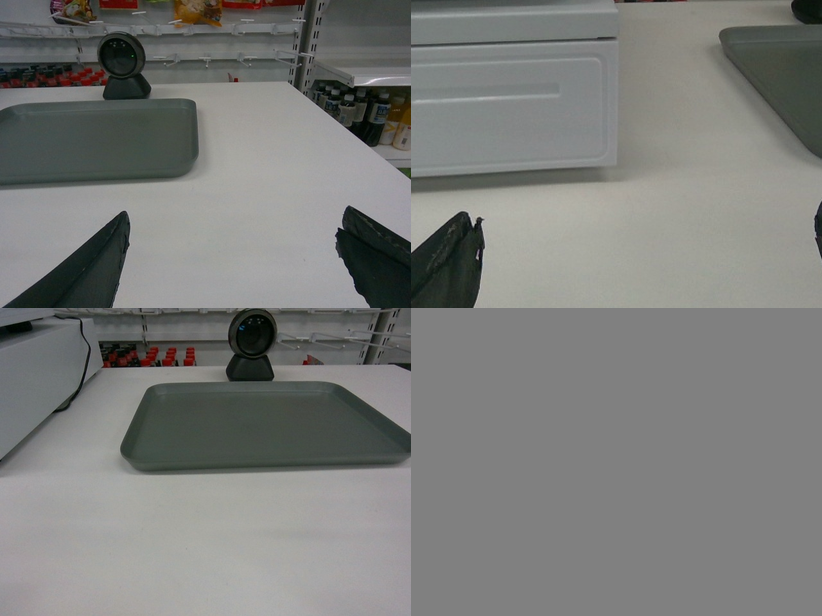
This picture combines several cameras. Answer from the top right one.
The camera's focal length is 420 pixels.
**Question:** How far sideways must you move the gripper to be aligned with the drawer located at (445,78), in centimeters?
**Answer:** Left: 9.0 cm

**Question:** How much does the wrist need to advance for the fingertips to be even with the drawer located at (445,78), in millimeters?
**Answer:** 124 mm

